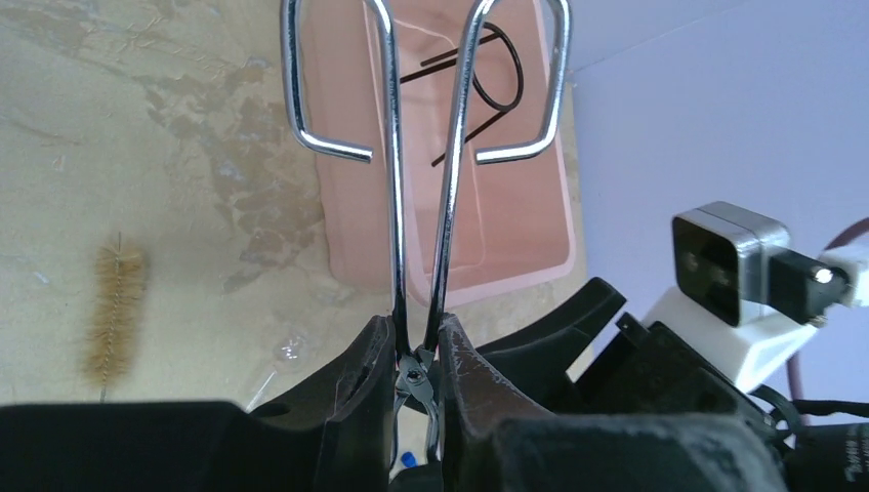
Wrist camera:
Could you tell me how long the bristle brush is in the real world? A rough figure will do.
about 96 mm

